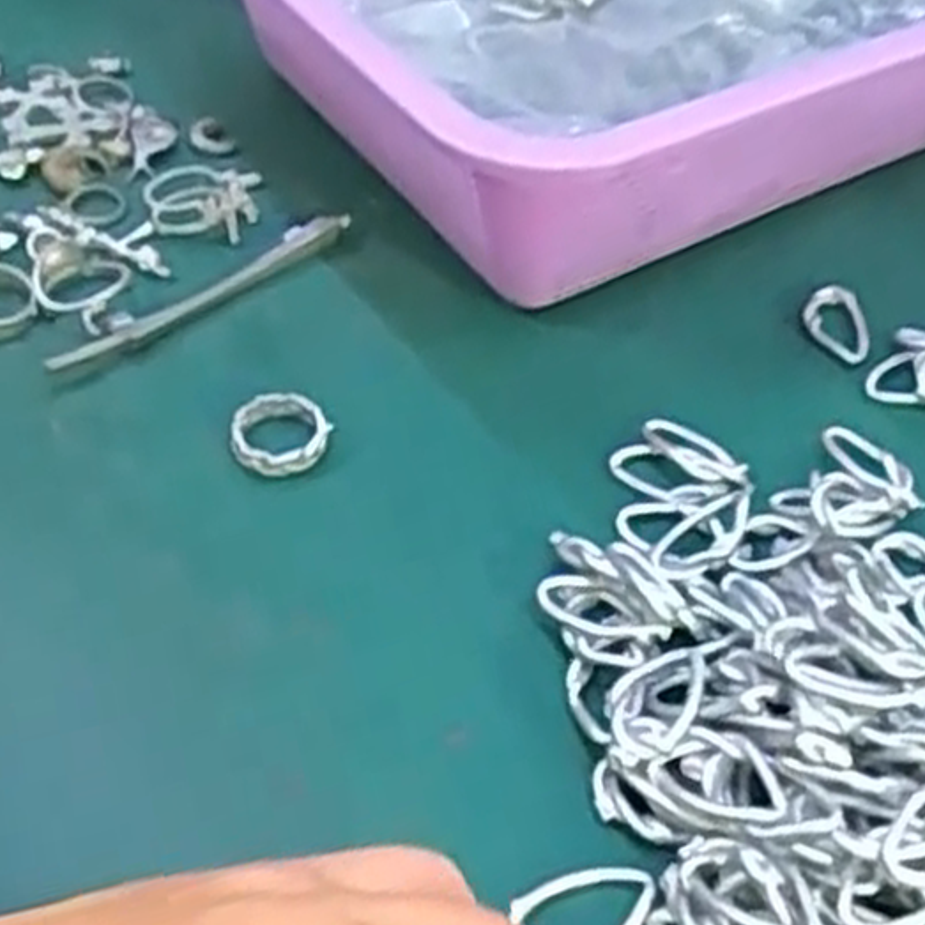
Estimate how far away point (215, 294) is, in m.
0.384
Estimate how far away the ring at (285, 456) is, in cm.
35.1
